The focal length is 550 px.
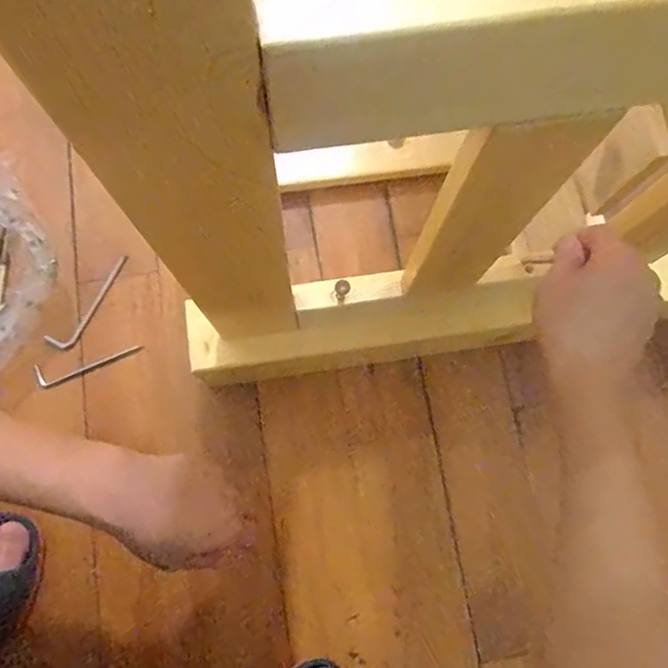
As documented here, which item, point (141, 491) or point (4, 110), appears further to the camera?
point (4, 110)

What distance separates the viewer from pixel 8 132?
636mm

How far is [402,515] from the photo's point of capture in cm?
56.8

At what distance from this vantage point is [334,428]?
23.08 inches

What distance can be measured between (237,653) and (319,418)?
236mm

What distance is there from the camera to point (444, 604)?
1.772ft

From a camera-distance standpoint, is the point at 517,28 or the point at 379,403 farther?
the point at 379,403

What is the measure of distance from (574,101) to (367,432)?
0.42 m

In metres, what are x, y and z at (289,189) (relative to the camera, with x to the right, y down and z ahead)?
(-0.050, -0.162, 0.616)

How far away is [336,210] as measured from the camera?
63.3cm

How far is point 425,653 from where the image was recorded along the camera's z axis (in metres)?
0.52

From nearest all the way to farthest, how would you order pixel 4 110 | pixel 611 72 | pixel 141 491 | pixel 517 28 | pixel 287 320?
pixel 517 28 < pixel 611 72 < pixel 141 491 < pixel 287 320 < pixel 4 110

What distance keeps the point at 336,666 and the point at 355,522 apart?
13.0 cm

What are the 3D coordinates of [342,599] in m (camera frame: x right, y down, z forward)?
(0.009, 0.262, 0.543)

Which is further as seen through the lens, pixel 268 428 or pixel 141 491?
pixel 268 428

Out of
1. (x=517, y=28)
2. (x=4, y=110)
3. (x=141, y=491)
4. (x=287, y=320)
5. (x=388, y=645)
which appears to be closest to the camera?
(x=517, y=28)

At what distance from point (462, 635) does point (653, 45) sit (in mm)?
514

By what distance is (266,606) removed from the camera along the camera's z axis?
540mm

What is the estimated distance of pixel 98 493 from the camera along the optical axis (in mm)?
343

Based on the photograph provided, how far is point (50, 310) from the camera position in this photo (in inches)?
22.99

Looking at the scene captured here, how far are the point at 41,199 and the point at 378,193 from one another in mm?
416

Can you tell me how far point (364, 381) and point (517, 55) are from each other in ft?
1.43

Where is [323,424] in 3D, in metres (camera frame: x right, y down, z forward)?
(-0.011, 0.097, 0.588)
